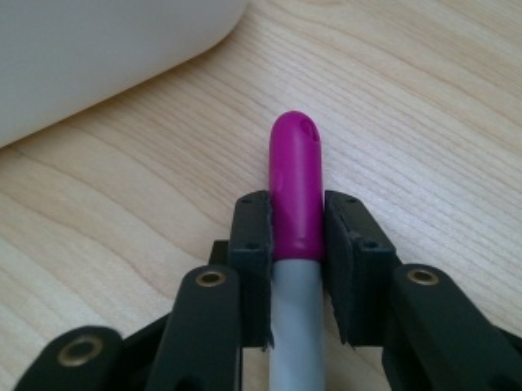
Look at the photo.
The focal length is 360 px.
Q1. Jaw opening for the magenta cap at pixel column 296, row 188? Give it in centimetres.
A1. 1.4

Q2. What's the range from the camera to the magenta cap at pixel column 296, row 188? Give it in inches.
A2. 3.6

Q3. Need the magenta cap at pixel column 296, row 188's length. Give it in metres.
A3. 0.040

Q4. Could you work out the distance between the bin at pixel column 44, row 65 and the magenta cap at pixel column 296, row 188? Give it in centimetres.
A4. 7.3

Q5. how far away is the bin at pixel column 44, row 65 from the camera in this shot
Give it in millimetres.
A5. 92

